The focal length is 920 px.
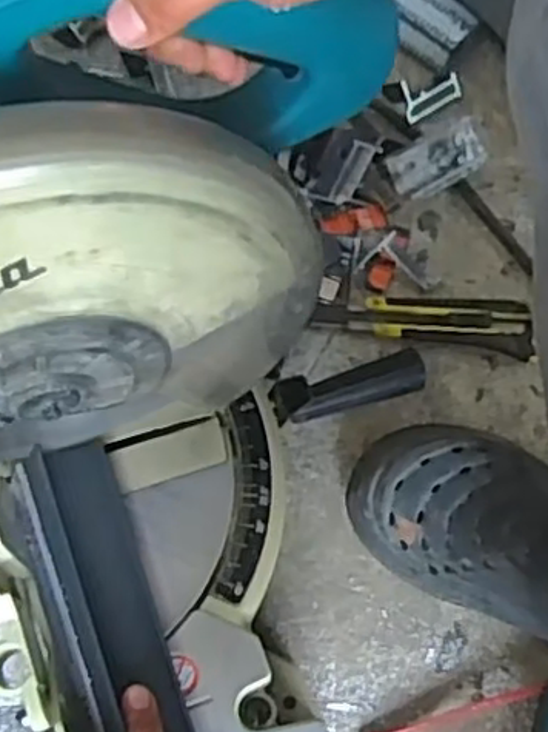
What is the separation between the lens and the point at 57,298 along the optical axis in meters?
0.38

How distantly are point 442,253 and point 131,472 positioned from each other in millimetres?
314

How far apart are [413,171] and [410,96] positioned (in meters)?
0.08

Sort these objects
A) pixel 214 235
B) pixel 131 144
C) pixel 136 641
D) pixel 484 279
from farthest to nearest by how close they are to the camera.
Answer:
pixel 484 279 → pixel 136 641 → pixel 214 235 → pixel 131 144

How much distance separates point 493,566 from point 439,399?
0.16 meters

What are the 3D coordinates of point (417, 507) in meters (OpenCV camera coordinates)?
(0.094, 0.093, 0.596)

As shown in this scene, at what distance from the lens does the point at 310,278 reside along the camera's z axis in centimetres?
44.1

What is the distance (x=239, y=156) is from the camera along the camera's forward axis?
372 millimetres

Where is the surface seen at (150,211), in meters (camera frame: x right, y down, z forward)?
(-0.046, -0.055, 0.353)

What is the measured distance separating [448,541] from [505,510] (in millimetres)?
42

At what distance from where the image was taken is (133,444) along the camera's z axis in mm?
589

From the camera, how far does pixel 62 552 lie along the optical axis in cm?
53.5

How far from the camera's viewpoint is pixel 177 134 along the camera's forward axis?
13.92 inches

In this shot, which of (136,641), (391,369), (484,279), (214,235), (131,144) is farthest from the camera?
(484,279)

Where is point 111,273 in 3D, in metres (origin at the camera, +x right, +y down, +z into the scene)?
(-0.065, -0.035, 0.379)

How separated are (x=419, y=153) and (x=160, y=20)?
415 mm

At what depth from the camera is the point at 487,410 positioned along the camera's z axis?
0.69 meters

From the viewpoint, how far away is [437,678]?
2.003ft

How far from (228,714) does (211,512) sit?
0.13 meters

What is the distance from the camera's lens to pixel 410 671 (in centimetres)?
61.2

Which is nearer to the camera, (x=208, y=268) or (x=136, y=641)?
(x=208, y=268)

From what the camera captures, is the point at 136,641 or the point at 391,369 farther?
the point at 391,369

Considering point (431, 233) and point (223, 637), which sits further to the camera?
point (431, 233)
